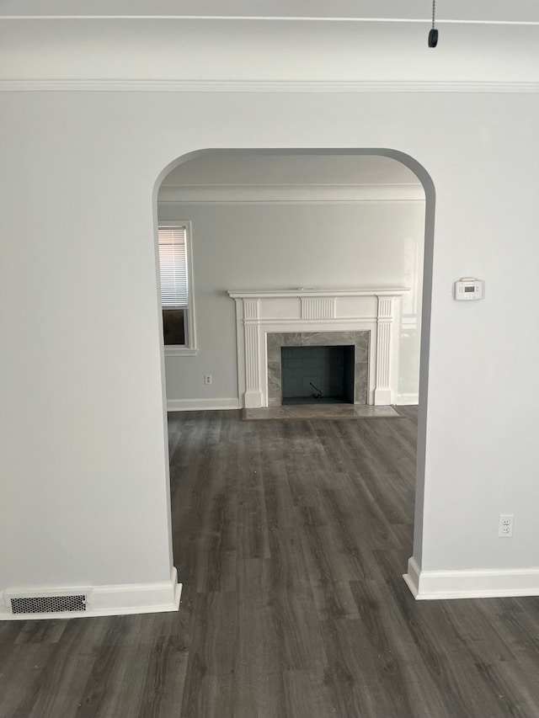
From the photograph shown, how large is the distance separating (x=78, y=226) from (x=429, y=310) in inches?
67.7

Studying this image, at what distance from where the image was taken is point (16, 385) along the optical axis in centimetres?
251

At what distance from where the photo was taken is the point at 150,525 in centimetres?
266

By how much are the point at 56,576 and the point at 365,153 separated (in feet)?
8.62

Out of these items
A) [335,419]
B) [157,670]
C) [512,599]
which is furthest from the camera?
[335,419]

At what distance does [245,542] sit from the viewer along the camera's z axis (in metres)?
3.40

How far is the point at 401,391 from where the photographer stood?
6.67m

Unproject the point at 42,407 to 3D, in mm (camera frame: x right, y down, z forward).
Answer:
(-1101, 237, 2533)

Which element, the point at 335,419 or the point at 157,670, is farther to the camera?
the point at 335,419

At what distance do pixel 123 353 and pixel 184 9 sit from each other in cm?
146

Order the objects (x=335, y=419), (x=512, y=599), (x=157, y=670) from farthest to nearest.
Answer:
1. (x=335, y=419)
2. (x=512, y=599)
3. (x=157, y=670)

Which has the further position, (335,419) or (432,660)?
(335,419)

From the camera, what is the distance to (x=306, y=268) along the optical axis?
642 cm

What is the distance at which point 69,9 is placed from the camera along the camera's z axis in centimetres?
196

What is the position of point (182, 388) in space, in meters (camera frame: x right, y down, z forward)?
(-1.09, 0.37, 6.53)

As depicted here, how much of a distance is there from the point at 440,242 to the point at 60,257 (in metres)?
1.80

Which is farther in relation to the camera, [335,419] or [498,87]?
[335,419]

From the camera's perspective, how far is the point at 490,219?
251cm

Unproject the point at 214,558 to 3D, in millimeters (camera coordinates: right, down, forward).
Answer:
(-340, 1229, 3215)

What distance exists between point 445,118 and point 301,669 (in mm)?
2591

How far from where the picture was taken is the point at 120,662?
2352mm

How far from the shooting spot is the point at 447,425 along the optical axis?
2.67m

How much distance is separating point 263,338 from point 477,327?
3.99 m
